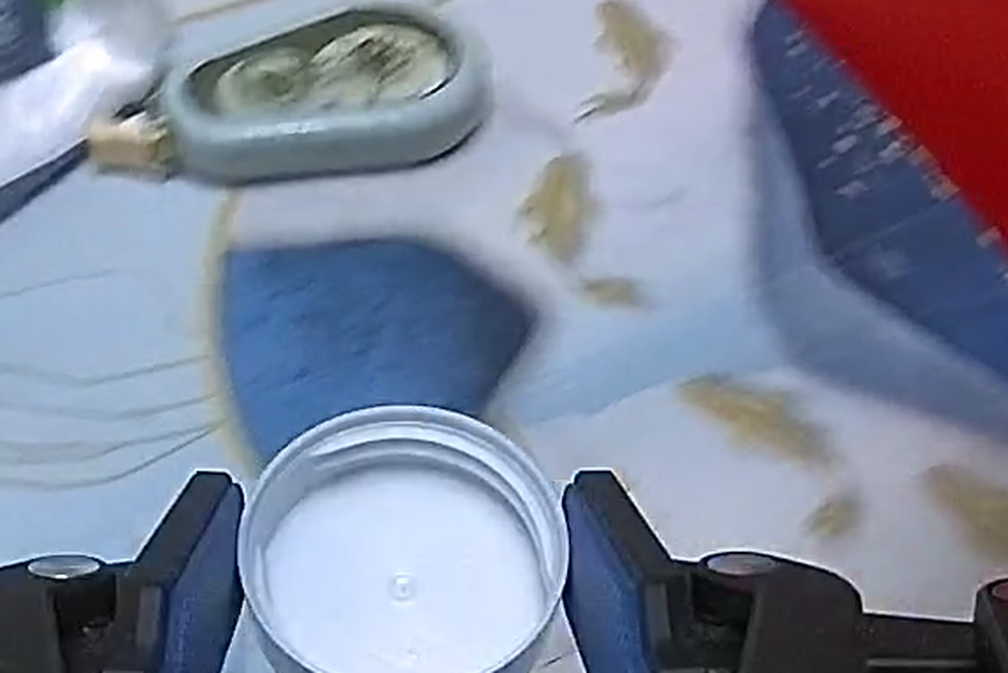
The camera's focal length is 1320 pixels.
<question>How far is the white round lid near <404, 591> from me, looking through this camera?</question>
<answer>Estimated at 15.0 centimetres.</answer>
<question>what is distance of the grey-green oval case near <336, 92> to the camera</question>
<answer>The grey-green oval case near <336, 92> sits about 31.8 centimetres away.</answer>
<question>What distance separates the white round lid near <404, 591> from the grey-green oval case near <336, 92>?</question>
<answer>Looks like 18.3 centimetres.</answer>
